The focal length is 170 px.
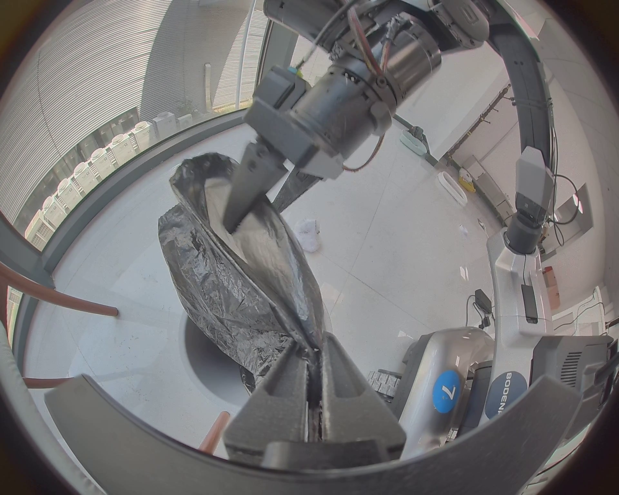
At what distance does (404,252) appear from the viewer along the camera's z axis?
743 mm

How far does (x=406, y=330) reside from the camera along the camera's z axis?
0.558m

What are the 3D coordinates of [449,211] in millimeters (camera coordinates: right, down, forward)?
(1233, -317, 1189)

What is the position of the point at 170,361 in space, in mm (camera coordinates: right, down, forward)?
(-360, 294, 305)

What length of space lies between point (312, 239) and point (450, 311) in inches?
31.90

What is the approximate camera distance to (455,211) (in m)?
1.263

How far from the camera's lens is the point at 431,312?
2.085 feet

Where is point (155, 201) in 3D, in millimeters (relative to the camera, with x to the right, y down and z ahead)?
(-554, -167, 465)

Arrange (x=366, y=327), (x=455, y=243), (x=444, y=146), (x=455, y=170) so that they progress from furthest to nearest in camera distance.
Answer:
(x=455, y=170), (x=444, y=146), (x=455, y=243), (x=366, y=327)

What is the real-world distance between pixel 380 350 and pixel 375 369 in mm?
69

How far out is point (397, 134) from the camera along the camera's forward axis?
1.713 meters

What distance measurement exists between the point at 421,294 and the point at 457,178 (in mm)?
2562

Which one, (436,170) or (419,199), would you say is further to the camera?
(436,170)

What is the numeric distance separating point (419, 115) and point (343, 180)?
258.6 centimetres

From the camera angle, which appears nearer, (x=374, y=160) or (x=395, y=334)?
(x=395, y=334)

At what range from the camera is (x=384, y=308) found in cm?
57.5

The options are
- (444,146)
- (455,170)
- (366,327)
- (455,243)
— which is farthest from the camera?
(455,170)

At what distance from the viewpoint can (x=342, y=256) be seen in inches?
24.60

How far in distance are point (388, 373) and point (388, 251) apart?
0.491m

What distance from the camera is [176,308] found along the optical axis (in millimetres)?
370

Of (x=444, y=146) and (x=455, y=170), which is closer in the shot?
(x=444, y=146)

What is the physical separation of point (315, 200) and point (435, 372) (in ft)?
2.307

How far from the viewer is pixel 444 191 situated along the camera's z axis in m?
1.365
